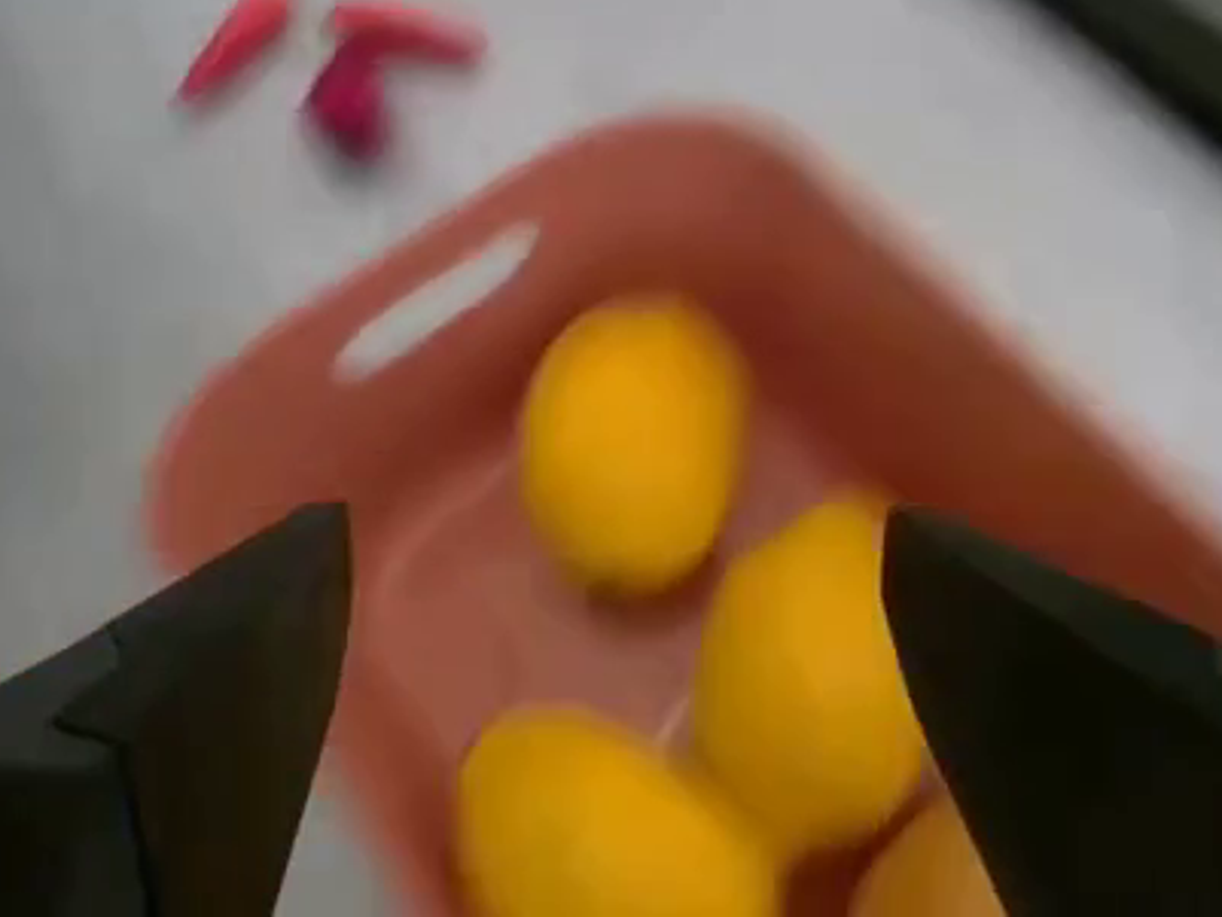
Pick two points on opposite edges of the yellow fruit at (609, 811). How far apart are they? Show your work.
Real span ≈ 5.2 cm
Endpoints: (458, 811), (732, 811)
Span in pixels = 732 - 458 = 274 px
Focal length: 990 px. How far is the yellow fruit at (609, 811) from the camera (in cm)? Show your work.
Depth = focal length · real span / span in pixels = 990 · 5.2 / 274 = 18.8 cm
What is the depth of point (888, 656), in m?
0.182
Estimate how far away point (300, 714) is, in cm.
8.9
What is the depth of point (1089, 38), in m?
0.294
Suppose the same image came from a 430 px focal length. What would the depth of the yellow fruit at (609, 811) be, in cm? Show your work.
Depth = focal length · real span / span in pixels = 430 · 5.2 / 274 = 8.2 cm
